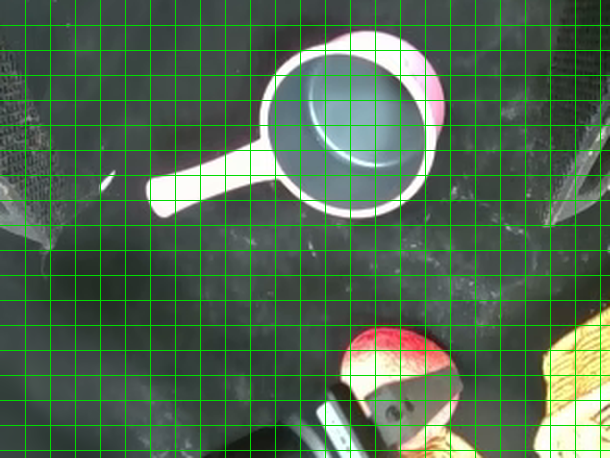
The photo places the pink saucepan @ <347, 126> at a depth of 36 centimeters.
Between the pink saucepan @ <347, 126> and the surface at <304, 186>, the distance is 5 centimeters.
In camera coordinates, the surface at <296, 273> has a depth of 42 centimeters.
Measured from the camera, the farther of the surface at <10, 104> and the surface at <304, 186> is the surface at <304, 186>.
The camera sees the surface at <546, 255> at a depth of 35 centimeters.
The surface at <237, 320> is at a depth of 46 centimeters.
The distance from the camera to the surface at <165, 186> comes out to 34 centimeters.
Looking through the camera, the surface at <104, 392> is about 54 centimeters away.
